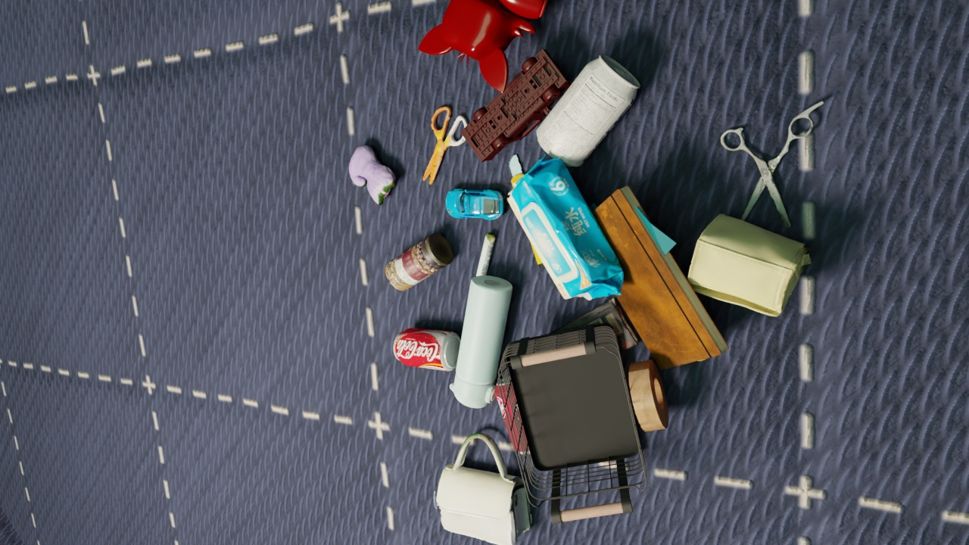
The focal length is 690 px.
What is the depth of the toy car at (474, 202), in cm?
106.6
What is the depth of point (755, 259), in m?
0.793
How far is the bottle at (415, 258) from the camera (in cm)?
112.5
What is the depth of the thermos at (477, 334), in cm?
108.7
